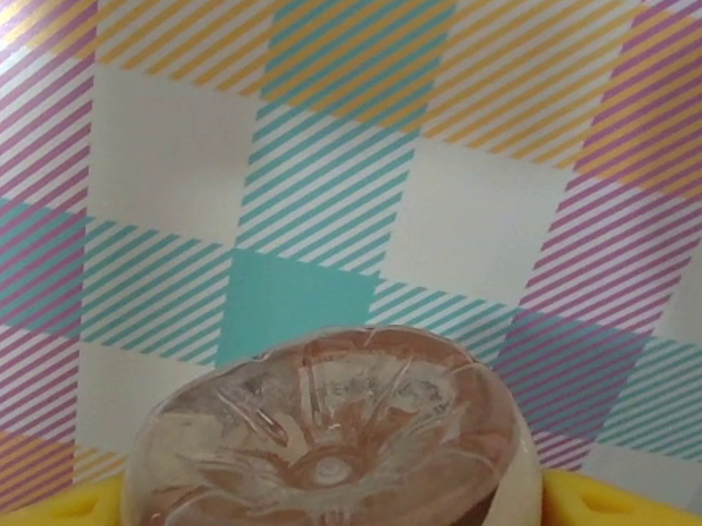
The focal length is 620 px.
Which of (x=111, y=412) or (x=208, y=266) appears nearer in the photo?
(x=208, y=266)

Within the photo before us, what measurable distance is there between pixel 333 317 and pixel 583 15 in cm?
21.4

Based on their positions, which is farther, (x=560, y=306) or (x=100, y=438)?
(x=100, y=438)

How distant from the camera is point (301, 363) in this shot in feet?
0.328

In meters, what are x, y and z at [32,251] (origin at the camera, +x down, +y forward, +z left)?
(-0.007, 0.366, 0.191)

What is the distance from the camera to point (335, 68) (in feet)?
1.062

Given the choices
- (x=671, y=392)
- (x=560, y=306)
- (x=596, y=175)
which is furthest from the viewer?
(x=671, y=392)

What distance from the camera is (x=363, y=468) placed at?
0.272ft

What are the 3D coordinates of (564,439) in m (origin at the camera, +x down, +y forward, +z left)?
(0.121, 0.427, -0.146)

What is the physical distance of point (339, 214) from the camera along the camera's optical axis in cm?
35.7

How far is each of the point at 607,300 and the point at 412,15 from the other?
204 mm

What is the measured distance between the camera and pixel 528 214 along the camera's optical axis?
1.175ft

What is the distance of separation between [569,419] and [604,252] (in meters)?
0.122

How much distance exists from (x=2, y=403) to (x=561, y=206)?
1.255 ft

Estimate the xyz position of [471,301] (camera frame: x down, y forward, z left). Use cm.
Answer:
(2.4, 38.2, -7.3)

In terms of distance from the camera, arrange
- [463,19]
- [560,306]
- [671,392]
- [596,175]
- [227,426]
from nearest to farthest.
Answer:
[227,426]
[463,19]
[596,175]
[560,306]
[671,392]

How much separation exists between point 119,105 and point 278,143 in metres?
0.087

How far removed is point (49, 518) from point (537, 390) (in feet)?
1.228

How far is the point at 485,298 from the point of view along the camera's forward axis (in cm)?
38.1

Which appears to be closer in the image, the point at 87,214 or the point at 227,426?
the point at 227,426

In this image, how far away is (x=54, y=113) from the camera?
332mm

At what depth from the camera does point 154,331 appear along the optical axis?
15.31 inches

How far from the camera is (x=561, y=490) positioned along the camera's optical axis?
0.083 meters
